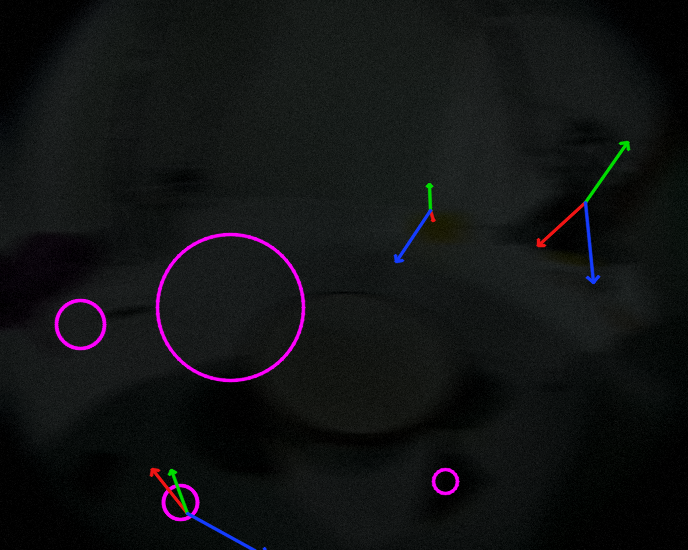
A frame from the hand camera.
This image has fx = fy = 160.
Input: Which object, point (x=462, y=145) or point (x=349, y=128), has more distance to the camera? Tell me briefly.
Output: Point (x=462, y=145), it's more distant.
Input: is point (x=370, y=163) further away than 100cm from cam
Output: No
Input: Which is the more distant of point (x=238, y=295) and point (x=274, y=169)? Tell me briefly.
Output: That would be point (x=274, y=169).
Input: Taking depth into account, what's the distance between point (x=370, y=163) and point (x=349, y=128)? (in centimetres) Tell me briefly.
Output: Estimated: 11.6cm.
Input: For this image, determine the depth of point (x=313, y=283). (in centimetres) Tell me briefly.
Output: It's roughly 17.0cm from the lens.
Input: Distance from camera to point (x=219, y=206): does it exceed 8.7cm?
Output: Yes
